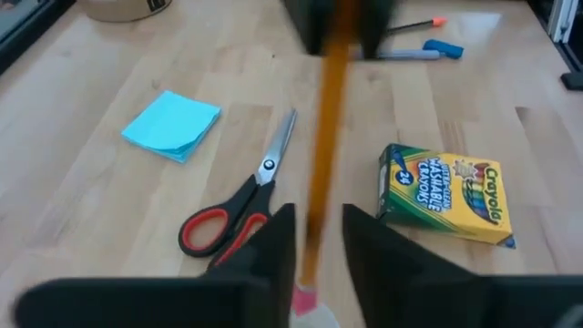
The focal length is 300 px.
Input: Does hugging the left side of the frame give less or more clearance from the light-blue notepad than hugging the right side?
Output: less
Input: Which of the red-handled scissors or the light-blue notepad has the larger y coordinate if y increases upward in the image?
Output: the light-blue notepad
